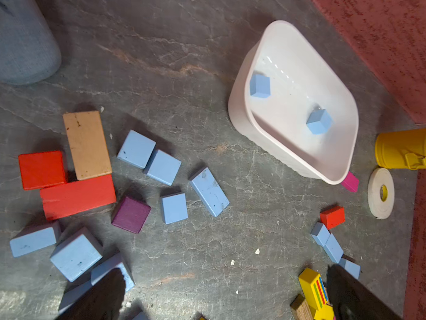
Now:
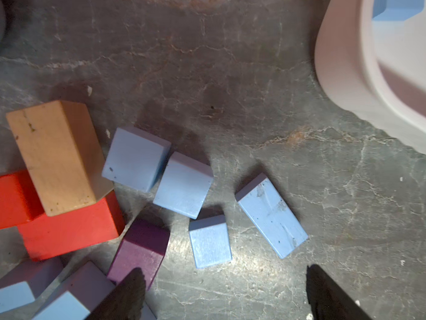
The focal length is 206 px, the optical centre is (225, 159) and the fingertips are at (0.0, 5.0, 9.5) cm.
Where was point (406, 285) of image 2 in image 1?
[281, 237]
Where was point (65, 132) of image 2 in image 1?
[99, 128]
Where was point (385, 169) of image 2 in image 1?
[264, 168]
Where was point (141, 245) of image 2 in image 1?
[129, 208]
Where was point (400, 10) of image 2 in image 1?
[262, 94]
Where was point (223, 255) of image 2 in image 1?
[183, 214]
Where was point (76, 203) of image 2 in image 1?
[99, 171]
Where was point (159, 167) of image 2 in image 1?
[150, 155]
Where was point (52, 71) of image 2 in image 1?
[79, 94]
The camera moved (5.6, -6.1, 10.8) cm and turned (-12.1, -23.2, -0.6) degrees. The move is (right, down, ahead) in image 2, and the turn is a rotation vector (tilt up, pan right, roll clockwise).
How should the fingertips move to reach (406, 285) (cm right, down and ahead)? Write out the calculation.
Same point in image 1: (281, 237)
Lens distortion: small
Without the rotation = (281, 237) rotated by (12.1, 23.2, 0.6) degrees = (380, 202)
Shift in y = 202 - 285 = -83 px
Pixels from centre = 202 - 159 = 43 px
Depth = (focal length * move down - pixels from centre * move ahead) / shift = (206 * (-6.1) - 43 * 10.8) / (-83) = (-1256.6 - 464.4) / (-83) = -1721 / (-83) = 20.7 cm
Right of the camera: about 18.3 cm
Down from the camera: about 11.9 cm
Offset = (right, down, depth) - fingertips = (18.3, 11.9, 20.7) - (0.0, 5.0, 9.5) = (18.3, 6.9, 11.2) cm
Between the fingers? no
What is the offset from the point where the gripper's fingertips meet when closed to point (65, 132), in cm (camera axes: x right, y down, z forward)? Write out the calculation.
Same point in image 1: (99, 128)
Lens distortion: small
Without the rotation = (99, 128) rotated by (12.1, 23.2, 0.6) degrees = (192, 88)
Shift in x = 192 - 65 = 127 px
Pixels from centre = 192 - 225 = -33 px
Depth = (focal length * move right - pixels from centre * move ahead) / shift = (206 * 5.6 - (-33) * 10.8) / 127 = (1153.6 - (-356.4)) / 127 = 1510 / 127 = 11.9 cm
Right of the camera = (x - centre x) * depth / focal length = (65 - 225) * 11.9 / 206 = -9.2 cm
Down from the camera = (y - centre y) * depth / focal length = (132 - 159) * 11.9 / 206 = -1.6 cm
Offset = (right, down, depth) - fingertips = (-9.2, -1.6, 11.9) - (0.0, 5.0, 9.5) = (-9.2, -6.6, 2.4) cm
Between the fingers? no
